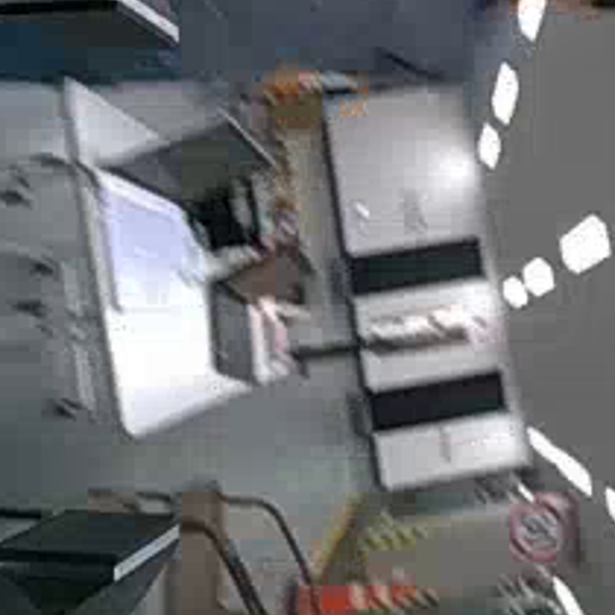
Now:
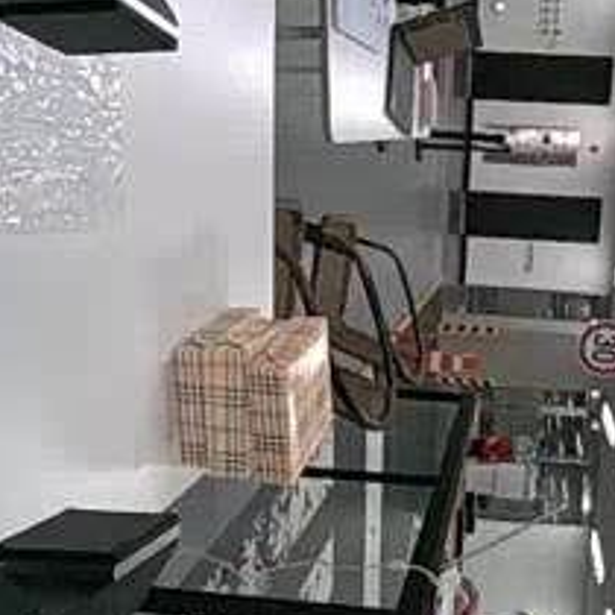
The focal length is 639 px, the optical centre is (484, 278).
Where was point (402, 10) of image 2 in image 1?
[220, 257]
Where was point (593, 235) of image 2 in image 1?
[501, 406]
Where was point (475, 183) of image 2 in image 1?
[373, 378]
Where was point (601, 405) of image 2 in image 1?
[556, 584]
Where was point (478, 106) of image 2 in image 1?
[360, 306]
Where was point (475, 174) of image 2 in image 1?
[371, 372]
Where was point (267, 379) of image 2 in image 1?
out of view
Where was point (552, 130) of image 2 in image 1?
[437, 313]
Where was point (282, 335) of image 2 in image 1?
out of view
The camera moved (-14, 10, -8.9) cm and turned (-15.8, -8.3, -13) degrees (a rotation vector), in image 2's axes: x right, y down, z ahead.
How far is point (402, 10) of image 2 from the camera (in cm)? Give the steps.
Same point in image 1: (220, 257)
Lens distortion: small
Corrected for the turn = (220, 257) rotated by (15.8, 8.3, 13) degrees = (342, 30)
Shift in x = 342 - 402 = -60 px
Pixels from centre = 342 - 484 = -142 px
Depth = (focal length · move right - pixels from centre · move ahead) / shift = (639 · (-14) - (-142) · (-8.9)) / (-60) = (-8946 - 1263.8) / (-60) = -10209.8 / (-60) = 170.2 cm
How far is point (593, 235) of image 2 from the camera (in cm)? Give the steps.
Same point in image 1: (501, 406)
Lens distortion: small
Corrected for the turn = (501, 406) rotated by (15.8, 8.3, 13) degrees = (584, 241)
Shift in x = 584 - 593 = -9 px, too small to triangulate
Depth ≈ 998.0 cm
